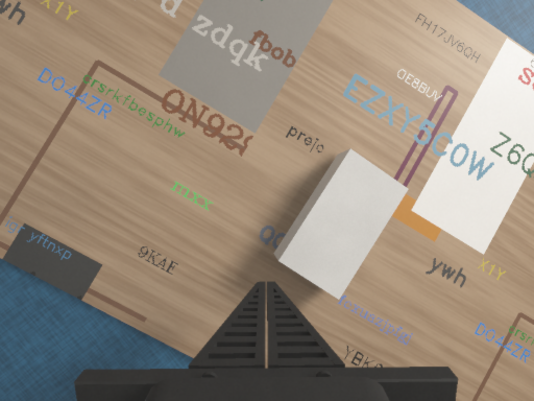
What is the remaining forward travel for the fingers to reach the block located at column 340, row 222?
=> 3.5 centimeters
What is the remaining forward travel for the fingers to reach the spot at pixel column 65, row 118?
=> 5.6 centimeters
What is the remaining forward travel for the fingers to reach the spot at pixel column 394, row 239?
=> 6.2 centimeters
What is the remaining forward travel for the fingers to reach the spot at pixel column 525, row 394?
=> 5.0 centimeters
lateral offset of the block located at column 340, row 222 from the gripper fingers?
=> 4.7 centimeters right
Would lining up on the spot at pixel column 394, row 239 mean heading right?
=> yep
